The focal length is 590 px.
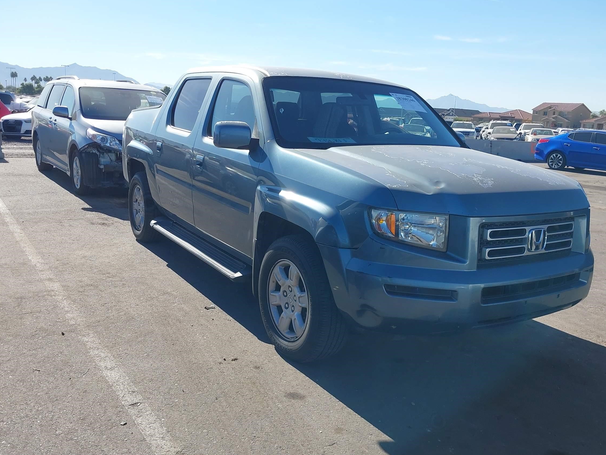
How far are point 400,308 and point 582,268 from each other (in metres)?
1.43

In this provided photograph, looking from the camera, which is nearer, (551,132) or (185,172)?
(185,172)

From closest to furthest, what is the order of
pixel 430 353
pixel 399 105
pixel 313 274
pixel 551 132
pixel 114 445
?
pixel 114 445 < pixel 313 274 < pixel 430 353 < pixel 399 105 < pixel 551 132

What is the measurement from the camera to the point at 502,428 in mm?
3308

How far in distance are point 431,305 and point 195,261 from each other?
370cm

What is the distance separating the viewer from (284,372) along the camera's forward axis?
389 centimetres

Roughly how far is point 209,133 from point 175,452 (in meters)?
2.95

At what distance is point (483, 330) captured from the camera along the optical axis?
4.86m

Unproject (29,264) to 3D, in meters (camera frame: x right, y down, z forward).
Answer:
(-2.78, 0.37, 5.98)

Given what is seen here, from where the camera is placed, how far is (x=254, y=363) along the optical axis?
13.1ft

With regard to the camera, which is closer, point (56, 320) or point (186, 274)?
point (56, 320)

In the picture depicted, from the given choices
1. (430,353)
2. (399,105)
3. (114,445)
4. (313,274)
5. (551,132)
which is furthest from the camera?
(551,132)

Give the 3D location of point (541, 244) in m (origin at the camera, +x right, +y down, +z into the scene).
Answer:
(1.49, 0.10, 3.64)

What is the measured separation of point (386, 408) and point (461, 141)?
2.69 meters

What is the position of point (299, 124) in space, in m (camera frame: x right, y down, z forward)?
(-0.03, -0.78, 4.48)

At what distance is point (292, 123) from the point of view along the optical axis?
14.6ft

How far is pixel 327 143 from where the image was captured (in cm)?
437

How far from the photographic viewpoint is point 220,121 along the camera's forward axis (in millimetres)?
4892

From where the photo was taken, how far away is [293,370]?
3.92m

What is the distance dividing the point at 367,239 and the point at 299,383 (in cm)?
108

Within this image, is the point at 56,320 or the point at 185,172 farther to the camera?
the point at 185,172

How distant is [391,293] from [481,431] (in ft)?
3.03

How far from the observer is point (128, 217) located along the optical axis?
8.37 metres
